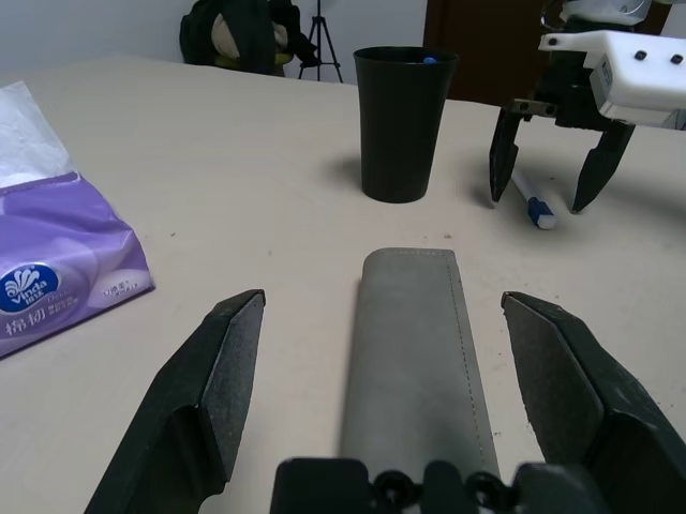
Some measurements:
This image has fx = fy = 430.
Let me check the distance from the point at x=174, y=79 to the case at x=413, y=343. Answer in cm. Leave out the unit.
78.0
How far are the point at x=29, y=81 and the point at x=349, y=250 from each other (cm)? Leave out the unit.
80.4
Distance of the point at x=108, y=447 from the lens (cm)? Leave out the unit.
18.0
